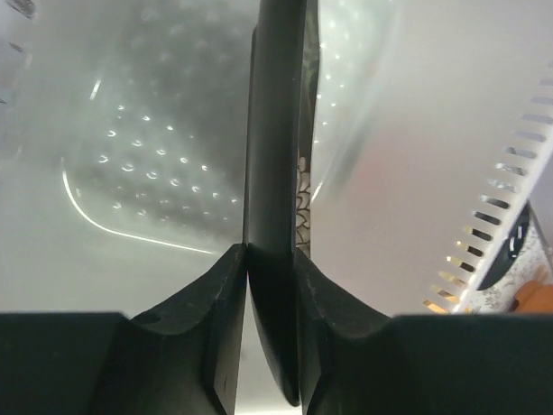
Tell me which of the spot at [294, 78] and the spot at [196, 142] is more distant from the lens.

It's the spot at [196, 142].

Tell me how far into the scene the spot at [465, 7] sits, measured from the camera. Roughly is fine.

26 centimetres, roughly.

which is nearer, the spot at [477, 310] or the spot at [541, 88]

The spot at [541, 88] is closest.

